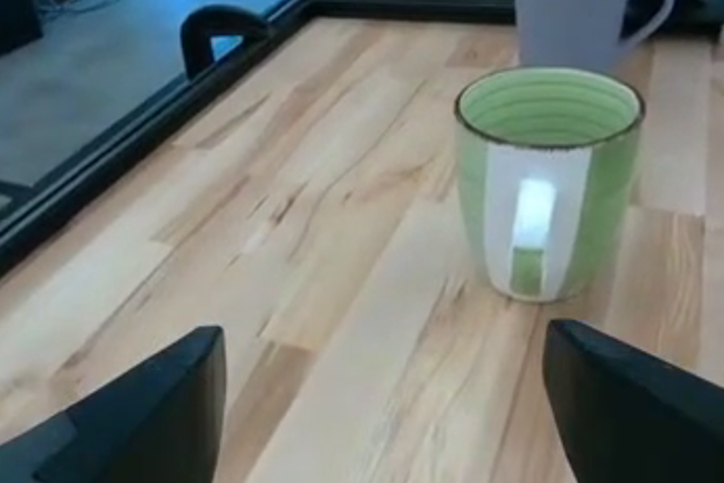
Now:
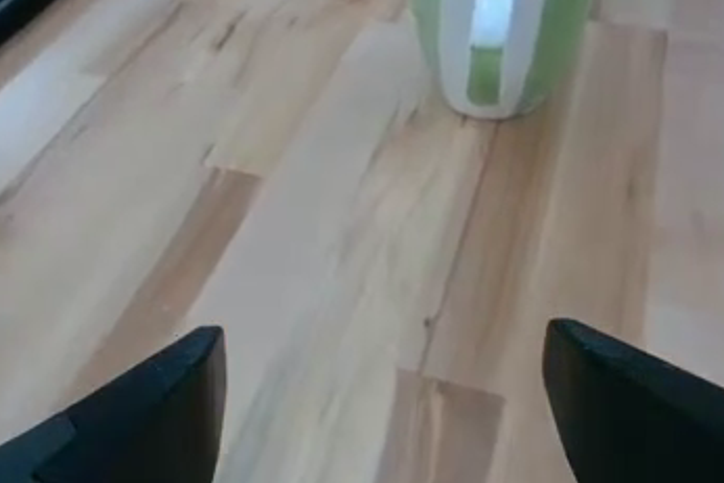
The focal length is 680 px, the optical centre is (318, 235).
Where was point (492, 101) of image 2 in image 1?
[534, 292]
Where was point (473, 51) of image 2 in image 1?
[516, 251]
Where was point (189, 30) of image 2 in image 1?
[251, 202]
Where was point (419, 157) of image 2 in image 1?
[464, 339]
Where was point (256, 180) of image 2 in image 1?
[309, 355]
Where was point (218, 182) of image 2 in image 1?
[273, 356]
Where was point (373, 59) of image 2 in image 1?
[421, 237]
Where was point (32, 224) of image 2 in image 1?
hidden
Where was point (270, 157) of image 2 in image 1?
[323, 333]
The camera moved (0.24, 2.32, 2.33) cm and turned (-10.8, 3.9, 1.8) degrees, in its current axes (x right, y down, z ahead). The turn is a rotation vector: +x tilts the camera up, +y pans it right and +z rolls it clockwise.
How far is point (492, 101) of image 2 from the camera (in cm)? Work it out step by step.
Same point in image 1: (534, 292)
Lens distortion: small
Corrected for the turn = (534, 292) rotated by (10.8, -3.9, -1.8) degrees = (484, 158)
Parallax in y = 158 − 101 = 57 px
Pixels from centre = 158 − 235 = -77 px
Depth = (focal length × move down − pixels from centre × move ahead) ÷ parallax = (680 × 2.32 − (-77) × 2.33) ÷ 57 = (1577.6 − (-179.41)) ÷ 57 = 1757.01 ÷ 57 = 30.8 cm
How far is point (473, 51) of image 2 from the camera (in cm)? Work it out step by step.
Same point in image 1: (516, 251)
Lens distortion: small
Corrected for the turn = (516, 251) rotated by (10.8, -3.9, -1.8) degrees = (467, 117)
Parallax in y = 117 − 51 = 66 px
Pixels from centre = 117 − 235 = -118 px
Depth = (focal length × move down − pixels from centre × move ahead) ÷ parallax = (680 × 2.32 − (-118) × 2.33) ÷ 66 = (1577.6 − (-274.94)) ÷ 66 = 1852.54 ÷ 66 = 28.1 cm
